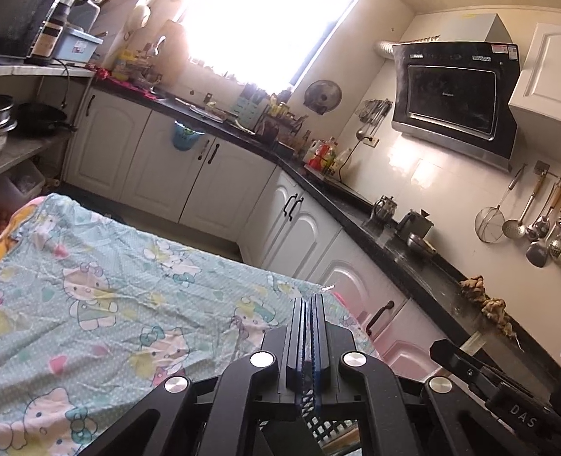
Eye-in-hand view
Prompt: Would the wall at 453,244 be more than 80cm from the camera in this shot?
Response: yes

Prompt: Would the spot at 78,182 be more than 200cm from the camera in this shot?
Response: no

Prompt: Would the spot at 278,64 be more than 120cm from the camera in this shot?
Response: yes

